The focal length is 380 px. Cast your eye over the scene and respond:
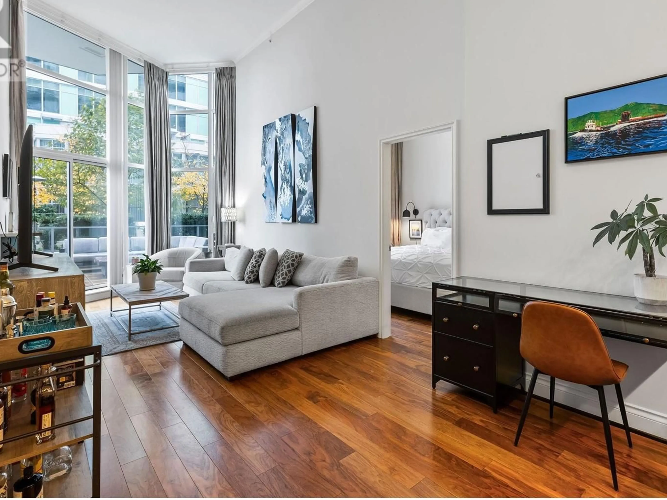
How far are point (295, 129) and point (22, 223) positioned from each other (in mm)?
3408

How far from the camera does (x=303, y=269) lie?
4.26 m

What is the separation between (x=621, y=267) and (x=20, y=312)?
3383mm

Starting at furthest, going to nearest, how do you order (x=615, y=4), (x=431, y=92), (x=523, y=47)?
1. (x=431, y=92)
2. (x=523, y=47)
3. (x=615, y=4)

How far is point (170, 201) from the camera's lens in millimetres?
6482

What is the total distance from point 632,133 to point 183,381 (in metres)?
3.38

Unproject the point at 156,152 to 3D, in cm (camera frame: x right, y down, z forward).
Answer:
(-297, -165, 624)

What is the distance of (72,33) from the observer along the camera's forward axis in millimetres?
5186

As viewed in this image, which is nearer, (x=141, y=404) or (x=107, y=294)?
(x=141, y=404)

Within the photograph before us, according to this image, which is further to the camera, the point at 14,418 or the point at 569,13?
the point at 569,13

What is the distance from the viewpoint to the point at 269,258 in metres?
4.37

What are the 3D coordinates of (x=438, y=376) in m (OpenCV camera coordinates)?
(0.76, 0.90, 2.76)

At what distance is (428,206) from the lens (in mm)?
6661

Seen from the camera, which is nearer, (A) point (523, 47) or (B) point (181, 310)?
(A) point (523, 47)

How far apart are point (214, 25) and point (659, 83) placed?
533 cm

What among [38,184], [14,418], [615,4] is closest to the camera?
[14,418]

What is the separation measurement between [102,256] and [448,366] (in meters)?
5.50

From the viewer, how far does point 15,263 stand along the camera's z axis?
2.43m

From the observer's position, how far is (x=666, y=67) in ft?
6.63

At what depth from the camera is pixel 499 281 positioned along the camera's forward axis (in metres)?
2.78

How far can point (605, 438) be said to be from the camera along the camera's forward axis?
84.7 inches

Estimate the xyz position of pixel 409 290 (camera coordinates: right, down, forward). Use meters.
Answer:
(0.95, 0.50, 4.75)

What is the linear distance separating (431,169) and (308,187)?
9.14 ft
